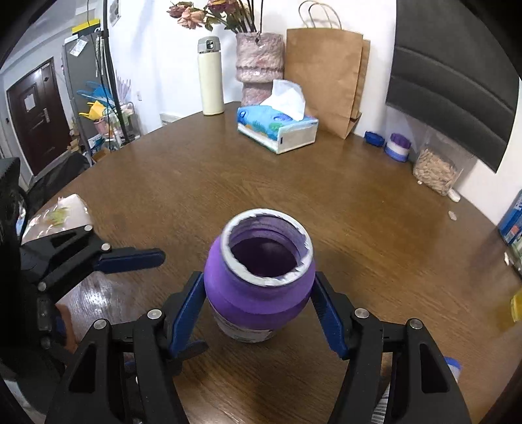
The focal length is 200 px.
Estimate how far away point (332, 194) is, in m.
0.27
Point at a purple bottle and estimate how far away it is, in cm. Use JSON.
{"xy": [245, 290], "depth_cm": 8.1}
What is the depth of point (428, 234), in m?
0.22
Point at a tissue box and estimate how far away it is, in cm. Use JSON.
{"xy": [272, 128], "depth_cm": 30.7}
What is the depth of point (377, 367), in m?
0.04
